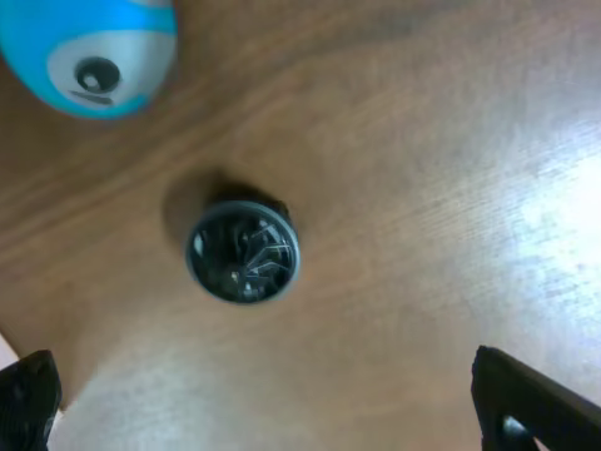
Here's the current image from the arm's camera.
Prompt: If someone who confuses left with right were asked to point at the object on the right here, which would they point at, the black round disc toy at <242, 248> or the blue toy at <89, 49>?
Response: The blue toy.

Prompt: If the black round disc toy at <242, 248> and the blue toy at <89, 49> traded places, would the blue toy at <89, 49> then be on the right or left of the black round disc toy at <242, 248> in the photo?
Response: Right.

